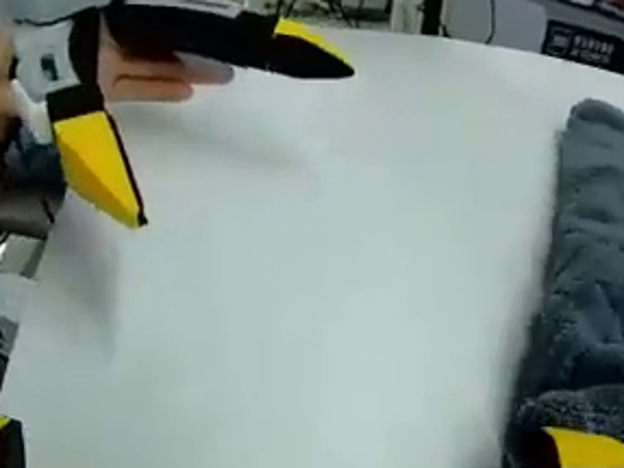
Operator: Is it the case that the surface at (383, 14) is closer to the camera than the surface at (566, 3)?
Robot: No
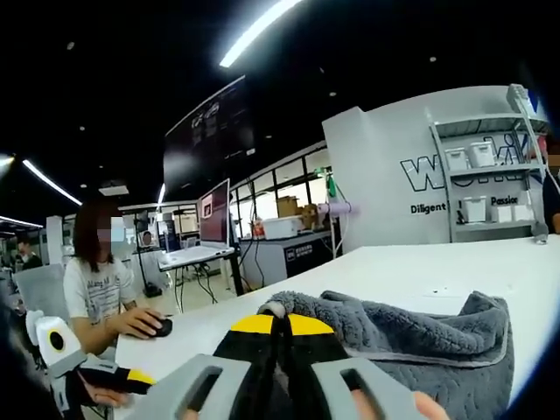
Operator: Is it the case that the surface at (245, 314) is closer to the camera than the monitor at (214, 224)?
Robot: Yes
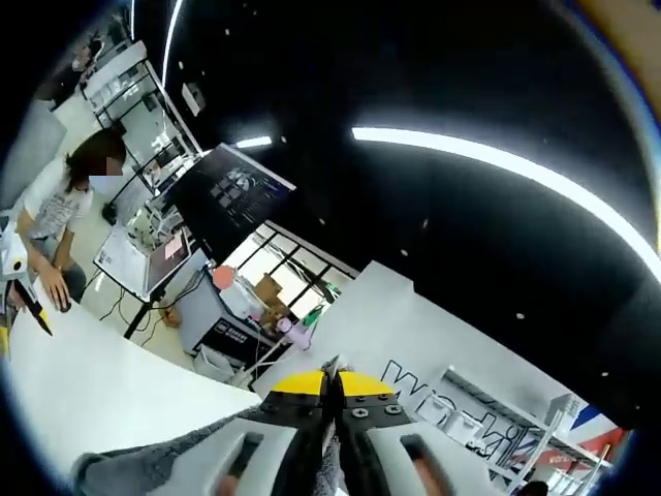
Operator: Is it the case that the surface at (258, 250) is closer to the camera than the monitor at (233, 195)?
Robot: No
